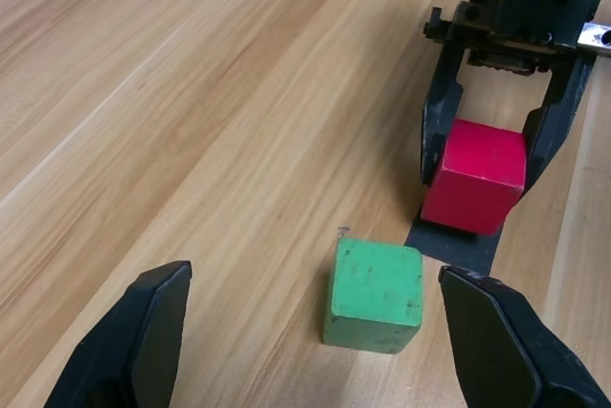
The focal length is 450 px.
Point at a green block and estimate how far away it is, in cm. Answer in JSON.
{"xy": [376, 294], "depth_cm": 19.6}
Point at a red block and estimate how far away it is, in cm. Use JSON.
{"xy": [477, 175], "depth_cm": 21.3}
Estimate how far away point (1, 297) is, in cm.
23.3
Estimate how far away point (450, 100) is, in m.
0.224
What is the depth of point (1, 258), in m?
0.245
